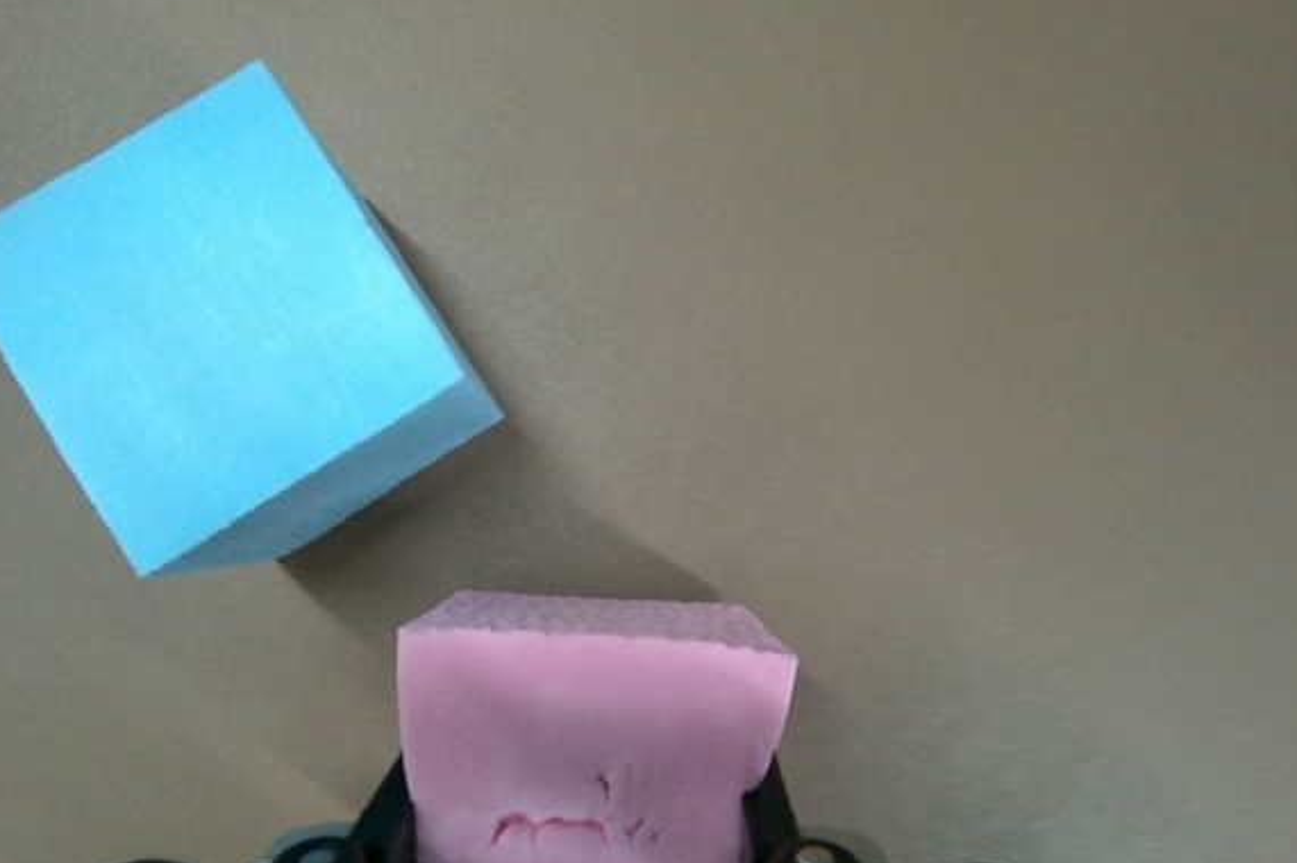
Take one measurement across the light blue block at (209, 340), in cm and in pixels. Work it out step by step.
Real size ≈ 6.0 cm
Opposite edges: (53, 439), (383, 230)
Size in pixels = √((383 − 53)² + (439 − 230)²) = 391 px
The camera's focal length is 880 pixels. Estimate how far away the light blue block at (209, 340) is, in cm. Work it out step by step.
Distance = focal length × real size ÷ size in pixels = 880 × 6.0 ÷ 391 = 13.5 cm
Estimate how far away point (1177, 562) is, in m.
0.204
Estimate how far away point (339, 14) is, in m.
0.198
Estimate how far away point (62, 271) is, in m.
0.135
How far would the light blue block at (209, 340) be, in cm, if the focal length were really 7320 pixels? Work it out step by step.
Distance = focal length × real size ÷ size in pixels = 7320 × 6.0 ÷ 391 = 112.3 cm
